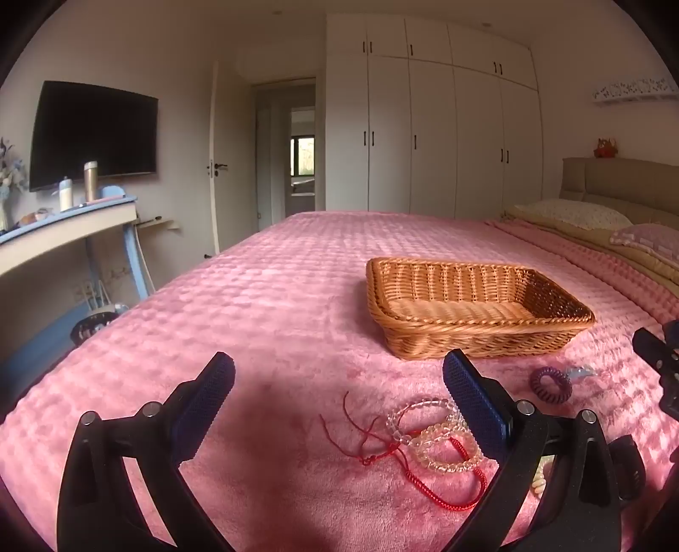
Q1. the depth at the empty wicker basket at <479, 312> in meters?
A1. Roughly 0.326m

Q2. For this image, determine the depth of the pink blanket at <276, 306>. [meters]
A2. Roughly 0.363m

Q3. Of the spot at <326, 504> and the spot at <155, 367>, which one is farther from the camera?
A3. The spot at <155, 367>

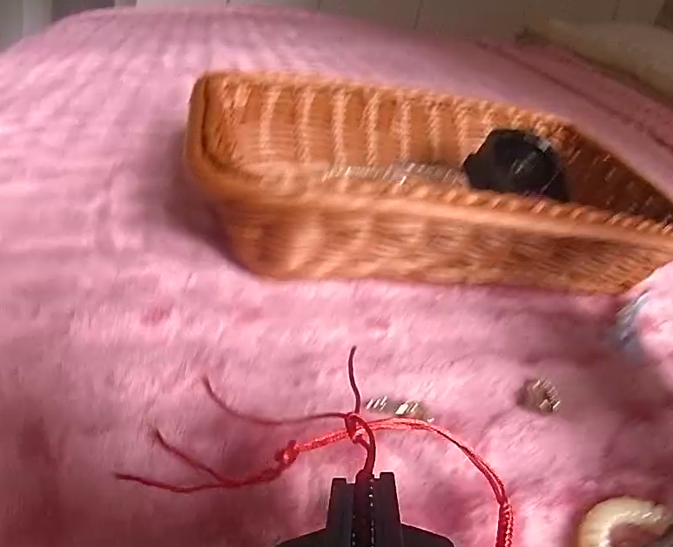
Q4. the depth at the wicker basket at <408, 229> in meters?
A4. Roughly 0.227m

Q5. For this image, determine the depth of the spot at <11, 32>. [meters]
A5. Roughly 3.023m

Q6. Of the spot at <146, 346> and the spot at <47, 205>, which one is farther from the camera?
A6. The spot at <47, 205>

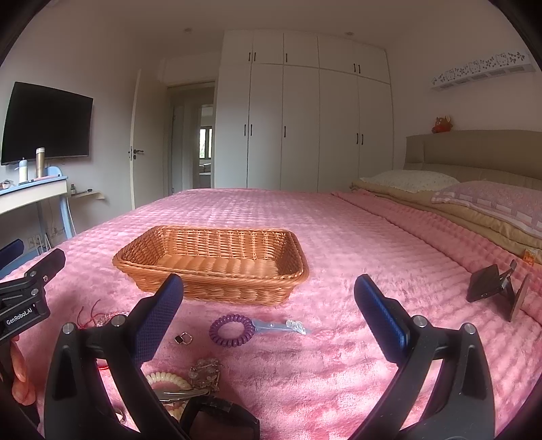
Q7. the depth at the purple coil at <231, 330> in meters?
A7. Roughly 0.226m

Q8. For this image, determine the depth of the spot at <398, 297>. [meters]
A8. Roughly 0.285m

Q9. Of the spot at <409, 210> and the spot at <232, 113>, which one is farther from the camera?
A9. The spot at <232, 113>

